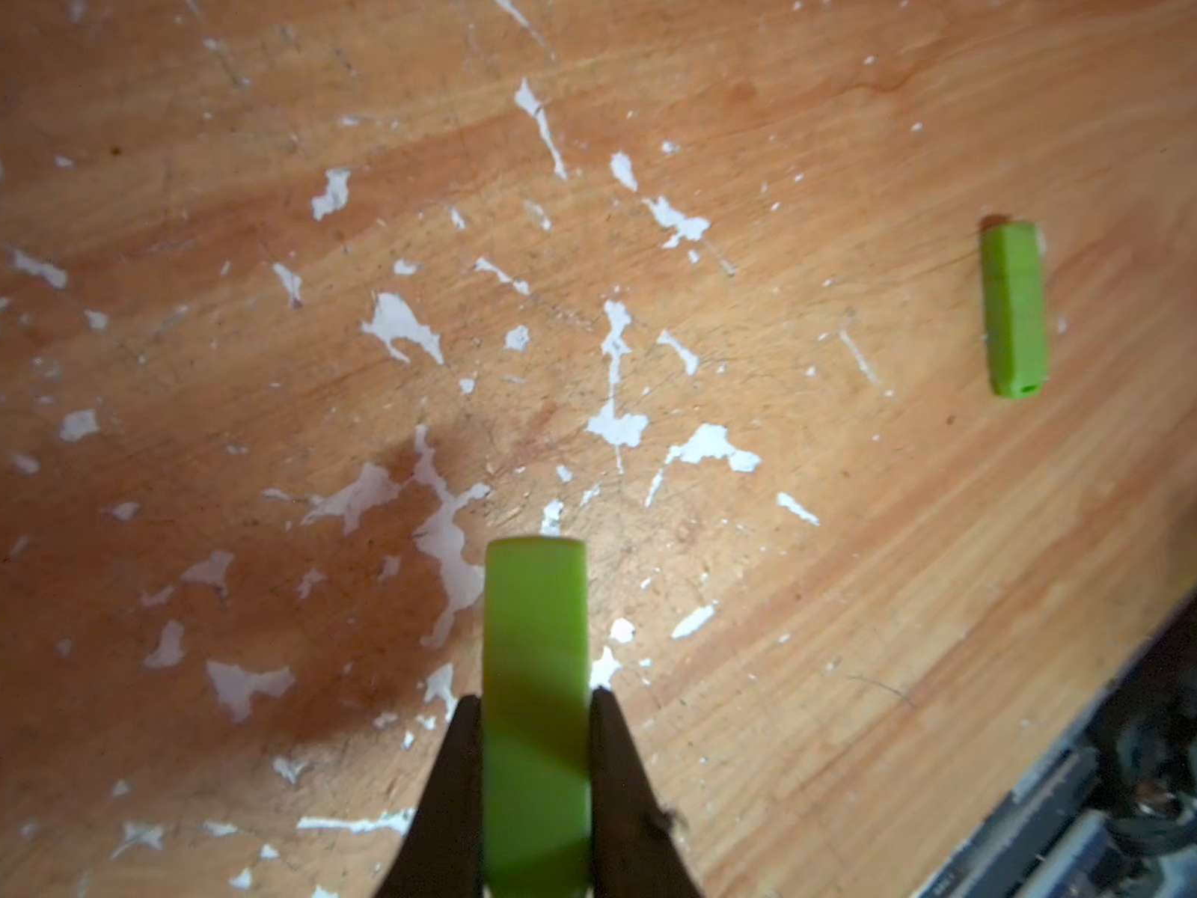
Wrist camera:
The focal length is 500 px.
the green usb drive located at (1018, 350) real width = 2.1 cm
